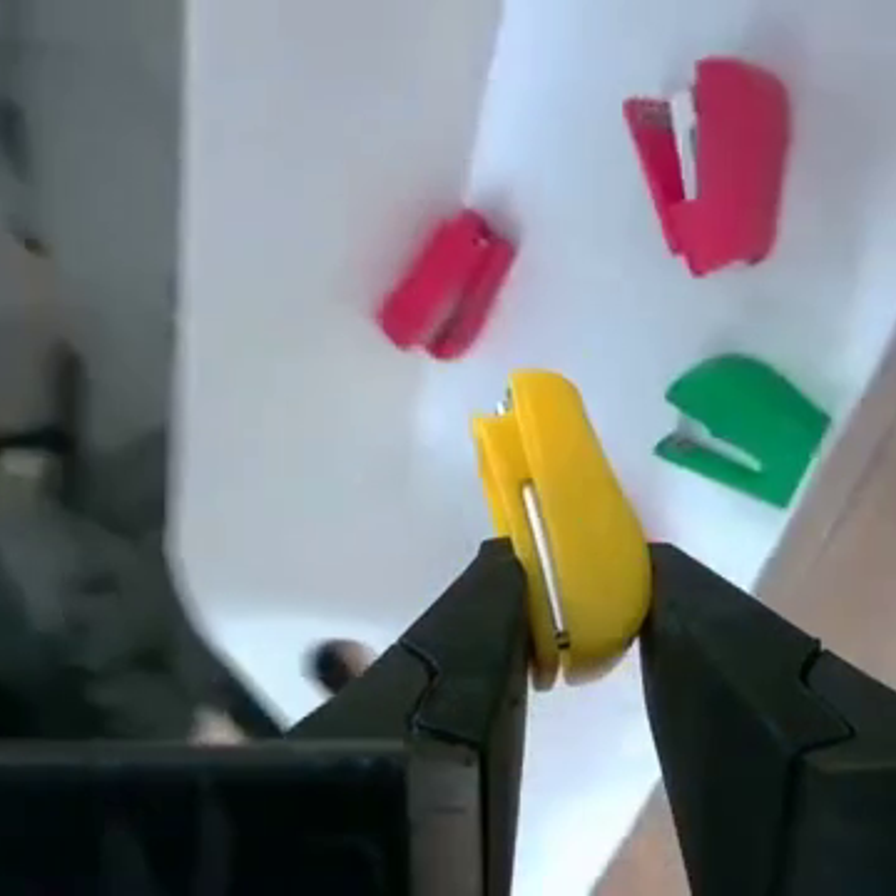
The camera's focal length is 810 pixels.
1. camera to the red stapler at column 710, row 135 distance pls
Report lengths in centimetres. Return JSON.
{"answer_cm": 16.1}
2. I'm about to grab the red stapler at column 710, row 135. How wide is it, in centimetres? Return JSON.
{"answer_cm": 2.9}
